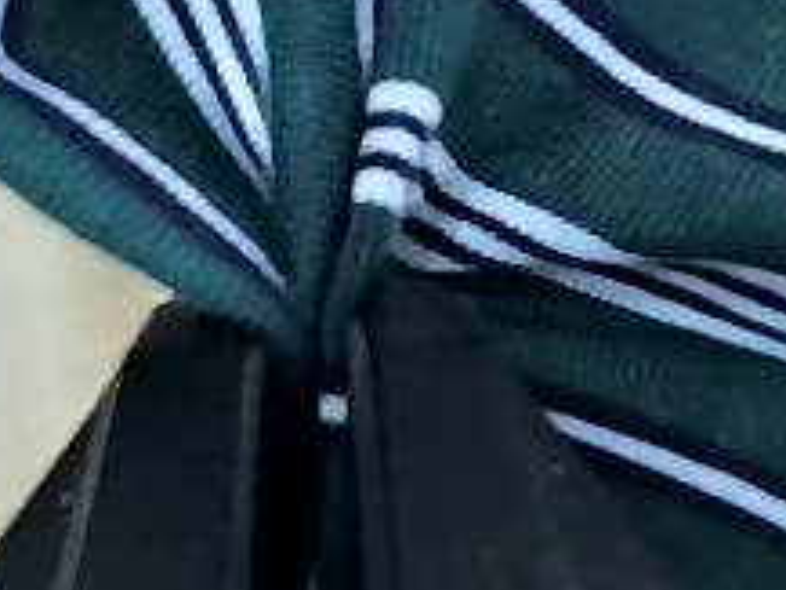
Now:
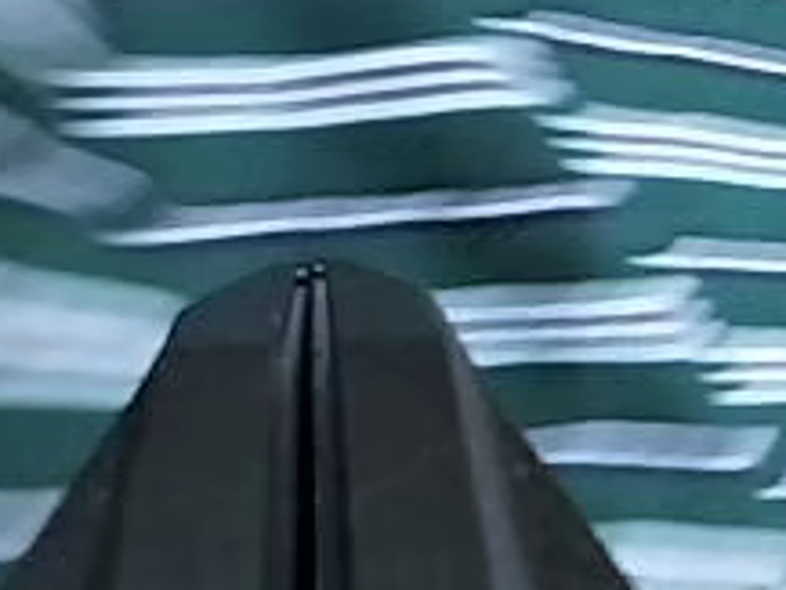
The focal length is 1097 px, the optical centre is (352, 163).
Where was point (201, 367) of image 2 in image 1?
on the gripper
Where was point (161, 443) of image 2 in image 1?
on the gripper
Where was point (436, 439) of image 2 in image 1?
on the gripper
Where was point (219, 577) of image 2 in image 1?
on the gripper
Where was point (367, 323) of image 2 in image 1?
on the gripper
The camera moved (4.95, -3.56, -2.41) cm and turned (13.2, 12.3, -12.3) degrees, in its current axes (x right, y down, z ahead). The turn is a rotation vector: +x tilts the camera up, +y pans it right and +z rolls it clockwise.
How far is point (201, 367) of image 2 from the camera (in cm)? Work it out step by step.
Match in image 1: it moves with the camera, so can't triangulate
Depth ≈ 7.3 cm
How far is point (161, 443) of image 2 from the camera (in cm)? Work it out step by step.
Match in image 1: it moves with the camera, so can't triangulate
Depth ≈ 6.8 cm
